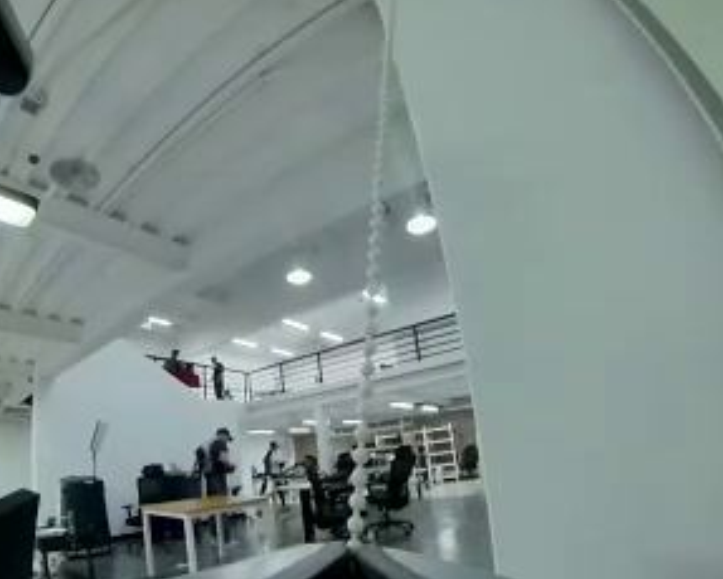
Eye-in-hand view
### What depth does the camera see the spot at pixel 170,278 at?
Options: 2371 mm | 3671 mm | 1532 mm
2371 mm

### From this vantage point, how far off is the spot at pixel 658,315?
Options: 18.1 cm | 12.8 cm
18.1 cm

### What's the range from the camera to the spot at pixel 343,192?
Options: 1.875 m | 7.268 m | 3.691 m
1.875 m

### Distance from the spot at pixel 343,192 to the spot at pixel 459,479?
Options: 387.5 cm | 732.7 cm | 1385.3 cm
387.5 cm

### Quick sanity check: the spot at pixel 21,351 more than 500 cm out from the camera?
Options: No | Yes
No

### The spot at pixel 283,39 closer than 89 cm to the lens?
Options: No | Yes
No

